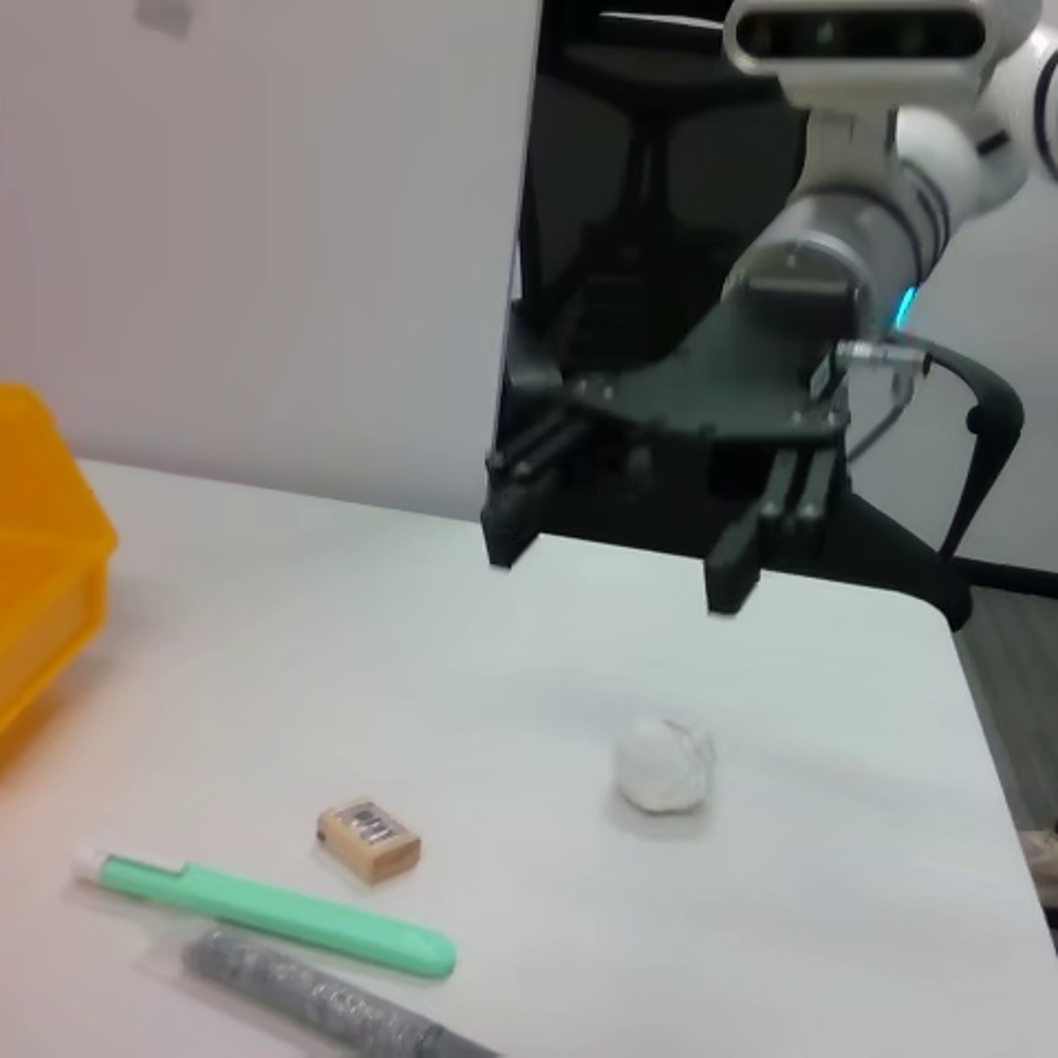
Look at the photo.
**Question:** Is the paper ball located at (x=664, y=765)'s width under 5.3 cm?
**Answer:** Yes.

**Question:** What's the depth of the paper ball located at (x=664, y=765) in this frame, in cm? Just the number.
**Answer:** 51.5

